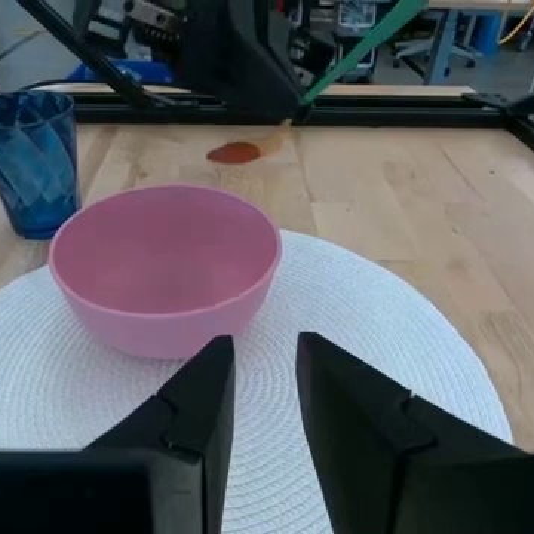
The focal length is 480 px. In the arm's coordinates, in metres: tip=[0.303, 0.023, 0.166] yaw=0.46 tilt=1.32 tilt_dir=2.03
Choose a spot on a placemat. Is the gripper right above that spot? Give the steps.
Placemat: at (25, 387)
Spot straight below the gripper: below the picture
Gap right in the picture ≈ -0.136 m
Gap up in the picture ≈ 0.130 m
Picture right, in the arm's axes = (cos(yaw), sin(yaw)) = (cos(0.46), sin(0.46)) = (0.896, 0.444)
Picture up, in the arm's axes = (-sin(yaw), cos(yaw)) = (-0.444, 0.896)
Move = gap right * picture right + gap up * picture up = -0.136 * (0.896, 0.444) + 0.130 * (-0.444, 0.896) = (-0.180, 0.056) m
Target = tip + move = (0.303, 0.023) + (-0.180, 0.056) = (0.123, 0.079) m
Distance to move = sqrt((-0.180)^2 + 0.056^2) = 0.189 m
Lined up (within 0.02 m)? 0.189 >= 0.02, so no
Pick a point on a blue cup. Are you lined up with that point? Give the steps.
Blue cup: at (45, 200)
Spot straight below the gripper: below the picture
Gap right in the picture ≈ -0.163 m
Gap up in the picture ≈ 0.303 m
Picture right, in the arm's axes = (cos(yaw), sin(yaw)) = (cos(0.46), sin(0.46)) = (0.896, 0.444)
Picture up, in the arm's axes = (-sin(yaw), cos(yaw)) = (-0.444, 0.896)
Move = gap right * picture right + gap up * picture up = -0.163 * (0.896, 0.444) + 0.303 * (-0.444, 0.896) = (-0.281, 0.199) m
Target = tip + move = (0.303, 0.023) + (-0.281, 0.199) = (0.022, 0.222) m
Distance to move = sqrt((-0.281)^2 + 0.199^2) = 0.344 m
Lined up (within 0.02 m)? 0.344 >= 0.02, so no
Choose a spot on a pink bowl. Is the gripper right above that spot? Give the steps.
Pink bowl: at (166, 252)
Spot straight below the gripper: below the picture
Gap right in the picture ≈ -0.053 m
Gap up in the picture ≈ 0.247 m
Picture right, in the arm's axes = (cos(yaw), sin(yaw)) = (cos(0.46), sin(0.46)) = (0.896, 0.444)
Picture up, in the arm's axes = (-sin(yaw), cos(yaw)) = (-0.444, 0.896)
Move = gap right * picture right + gap up * picture up = -0.053 * (0.896, 0.444) + 0.247 * (-0.444, 0.896) = (-0.157, 0.198) m
Target = tip + move = (0.303, 0.023) + (-0.157, 0.198) = (0.146, 0.221) m
Distance to move = sqrt((-0.157)^2 + 0.198^2) = 0.253 m
Lined up (within 0.02 m)? 0.253 >= 0.02, so no
